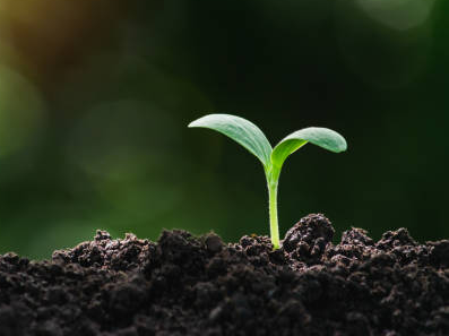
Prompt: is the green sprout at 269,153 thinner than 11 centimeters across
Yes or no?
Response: Yes

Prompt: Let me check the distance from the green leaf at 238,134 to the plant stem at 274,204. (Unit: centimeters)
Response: Just about 3 centimeters.

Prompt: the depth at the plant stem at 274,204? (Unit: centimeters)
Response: Somewhere near 39 centimeters.

